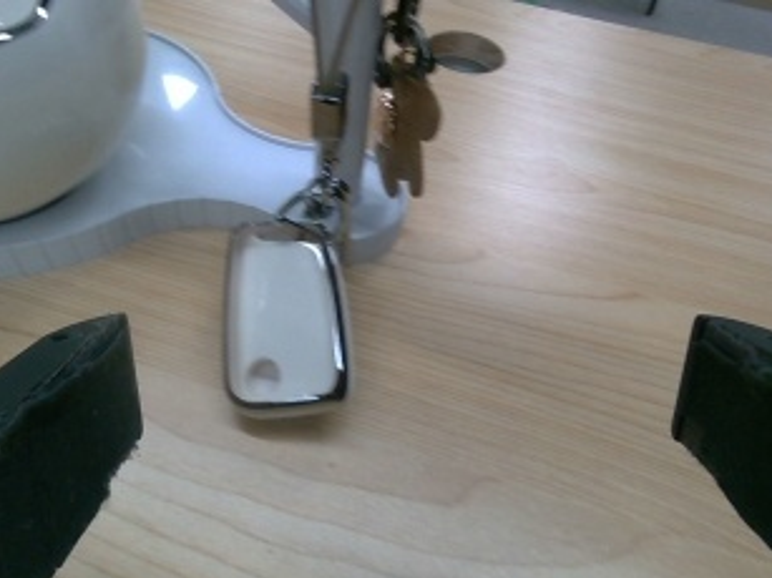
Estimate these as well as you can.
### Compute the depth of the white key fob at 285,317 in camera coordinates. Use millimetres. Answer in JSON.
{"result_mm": 174}

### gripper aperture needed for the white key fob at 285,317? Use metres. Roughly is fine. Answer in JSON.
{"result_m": 0.04}

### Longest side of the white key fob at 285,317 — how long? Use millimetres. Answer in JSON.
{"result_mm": 64}

